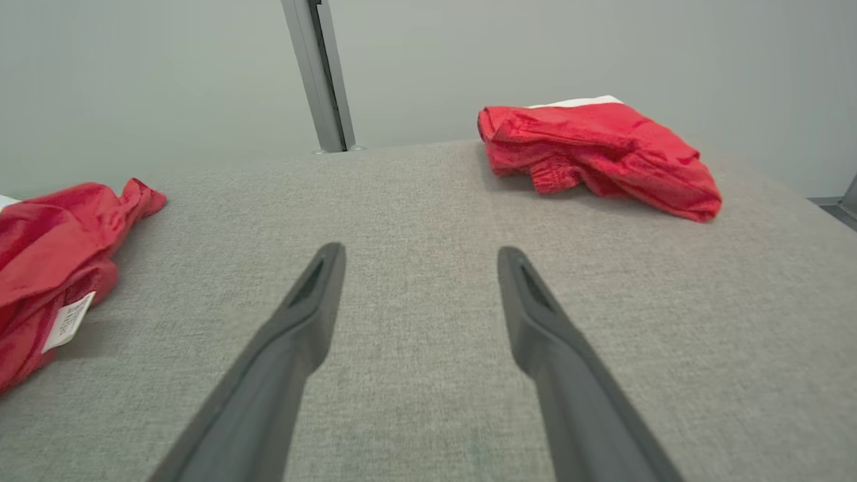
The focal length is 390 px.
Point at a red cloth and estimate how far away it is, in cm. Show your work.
Position in the image: (595, 144)
Edge pixels: (478, 129), (708, 171)
Span in pixels = sqrt((708 - 478)**2 + (171 - 129)**2) = 234 px
Physical span ~ 15.6 cm
Distance = focal length * physical span / span in pixels = 390 * 15.6 / 234 = 26.0 cm
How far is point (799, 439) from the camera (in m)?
0.138
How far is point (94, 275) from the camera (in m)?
0.213
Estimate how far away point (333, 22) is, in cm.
56.2
